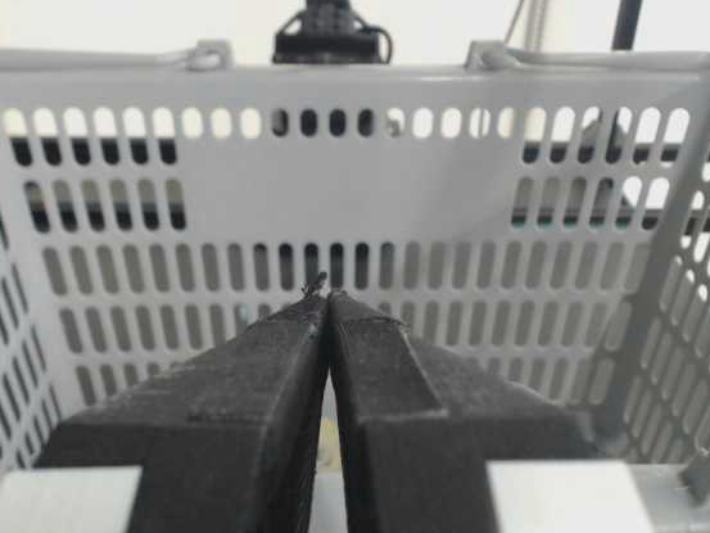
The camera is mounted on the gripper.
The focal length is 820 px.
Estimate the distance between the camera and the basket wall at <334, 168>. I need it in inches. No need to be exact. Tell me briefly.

Estimated at 17 inches.

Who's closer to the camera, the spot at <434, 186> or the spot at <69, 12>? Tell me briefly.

The spot at <434, 186>, I think.

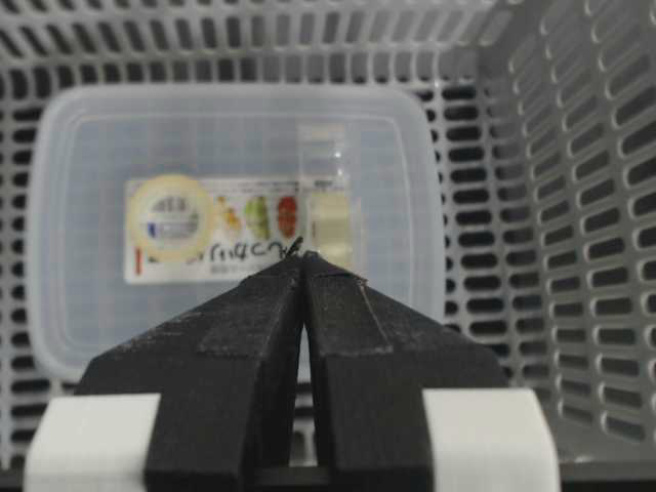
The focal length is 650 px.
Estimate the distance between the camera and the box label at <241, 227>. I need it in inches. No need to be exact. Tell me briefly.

Estimated at 13 inches.

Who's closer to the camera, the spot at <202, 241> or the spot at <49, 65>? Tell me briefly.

The spot at <202, 241>, I think.

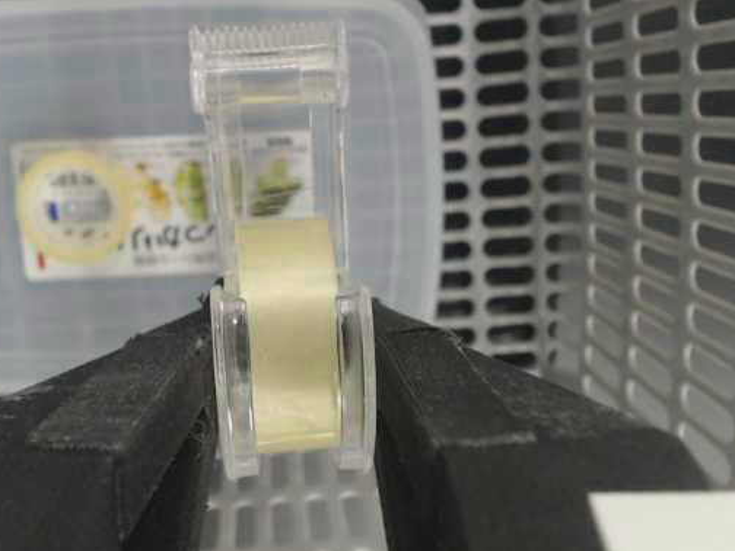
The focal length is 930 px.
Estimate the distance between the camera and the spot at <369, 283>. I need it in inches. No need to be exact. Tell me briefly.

Estimated at 14 inches.

